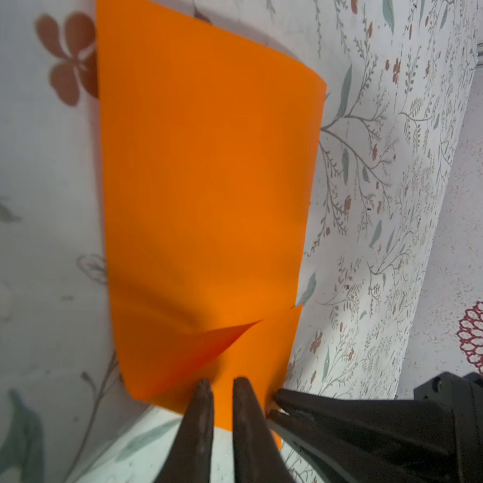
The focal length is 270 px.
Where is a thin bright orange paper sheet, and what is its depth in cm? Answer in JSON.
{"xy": [212, 108], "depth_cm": 8.5}
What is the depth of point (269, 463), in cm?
5.8
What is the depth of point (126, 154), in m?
0.07
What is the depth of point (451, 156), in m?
0.54
